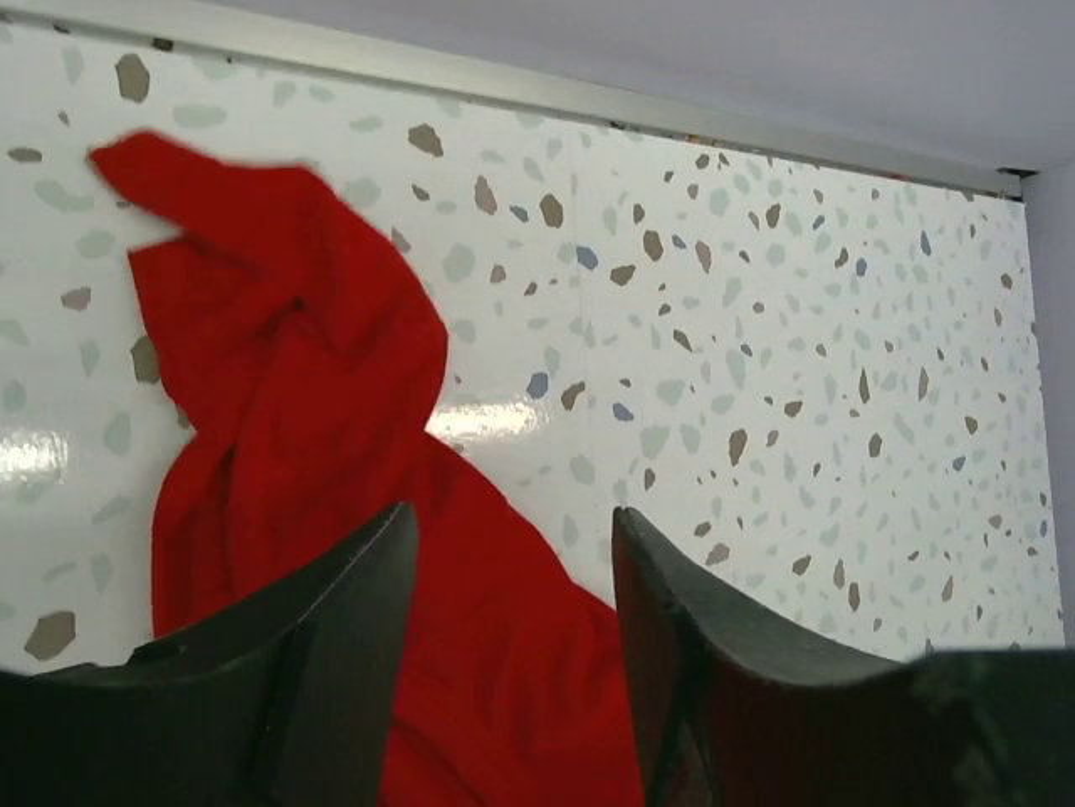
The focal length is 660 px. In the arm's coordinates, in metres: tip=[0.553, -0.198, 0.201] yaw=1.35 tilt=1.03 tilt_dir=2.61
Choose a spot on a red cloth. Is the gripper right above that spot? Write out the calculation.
Red cloth: at (299, 340)
Spot straight below the gripper: (352, 497)
Error right in the image ≈ -0.026 m
Error up in the image ≈ 0.071 m
Image right, in the arm's axes = (cos(yaw), sin(yaw)) = (cos(1.35), sin(1.35)) = (0.219, 0.976)
Image up, in the arm's axes = (-sin(yaw), cos(yaw)) = (-0.976, 0.219)
Move = error right × image right + error up × image up = -0.026 × (0.219, 0.976) + 0.071 × (-0.976, 0.219) = (-0.075, -0.010) m
Goal = tip + move = (0.553, -0.198) + (-0.075, -0.010) = (0.478, -0.208) m
Length of the move = √((-0.075)² + (-0.010)²) = 0.076 m
Lined up (within 0.02 m)? 0.076 ≥ 0.02, so no
